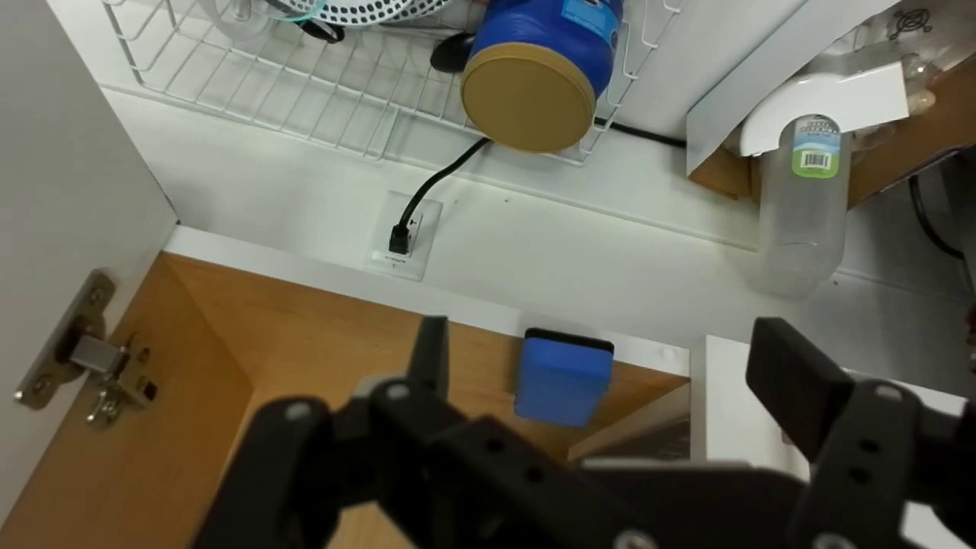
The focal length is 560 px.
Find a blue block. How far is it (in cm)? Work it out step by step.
Pixel: (567, 361)
Opposite edges: (519, 370), (607, 386)
Apparent size = √((607 − 519)² + (386 − 370)²) = 89 px
True size ≈ 5.1 cm
Depth = focal length × true size ÷ apparent size = 560 × 5.1 ÷ 89 = 32.1 cm
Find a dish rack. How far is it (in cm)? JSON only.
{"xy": [309, 88], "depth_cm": 78.1}
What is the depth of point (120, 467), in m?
0.341
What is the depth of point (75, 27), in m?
0.778
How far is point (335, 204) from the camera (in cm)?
72.0
